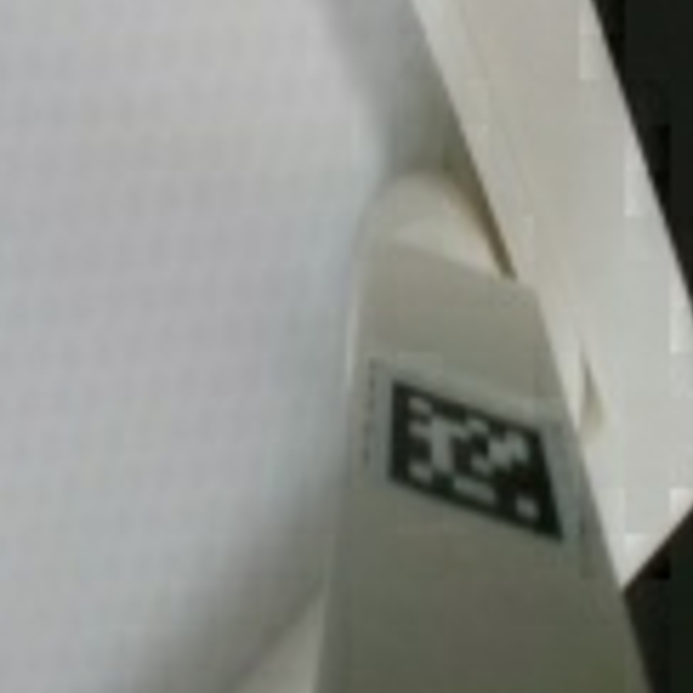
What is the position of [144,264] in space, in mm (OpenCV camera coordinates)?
(-43, -10, 199)

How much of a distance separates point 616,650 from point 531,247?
0.297 ft

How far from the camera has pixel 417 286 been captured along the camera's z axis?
14.7 cm

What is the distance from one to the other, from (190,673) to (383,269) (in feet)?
0.30

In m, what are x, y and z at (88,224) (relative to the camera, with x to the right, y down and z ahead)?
(-0.054, -0.014, 0.197)

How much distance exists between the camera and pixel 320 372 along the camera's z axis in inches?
7.98

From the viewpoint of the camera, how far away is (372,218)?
19.2 cm

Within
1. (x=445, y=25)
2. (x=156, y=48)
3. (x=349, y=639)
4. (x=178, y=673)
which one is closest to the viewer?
(x=349, y=639)

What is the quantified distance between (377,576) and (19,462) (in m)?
0.14

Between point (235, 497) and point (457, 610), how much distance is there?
0.417ft

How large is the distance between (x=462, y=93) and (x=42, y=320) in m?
0.10

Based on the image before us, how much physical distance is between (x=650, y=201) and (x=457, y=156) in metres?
0.04

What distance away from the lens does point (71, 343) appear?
0.20 m

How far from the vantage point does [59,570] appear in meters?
0.21

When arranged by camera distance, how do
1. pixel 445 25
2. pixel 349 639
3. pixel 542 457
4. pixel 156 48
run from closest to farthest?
pixel 349 639 → pixel 542 457 → pixel 445 25 → pixel 156 48

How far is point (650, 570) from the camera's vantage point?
21.2 centimetres

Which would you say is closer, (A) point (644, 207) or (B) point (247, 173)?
(A) point (644, 207)

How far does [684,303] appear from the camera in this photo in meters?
0.17

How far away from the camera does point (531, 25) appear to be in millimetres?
164

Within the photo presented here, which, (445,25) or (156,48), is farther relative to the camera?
(156,48)

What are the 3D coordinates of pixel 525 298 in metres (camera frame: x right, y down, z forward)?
(0.031, -0.005, 0.155)

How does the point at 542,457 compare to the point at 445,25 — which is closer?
the point at 542,457

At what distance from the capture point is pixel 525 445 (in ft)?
0.37
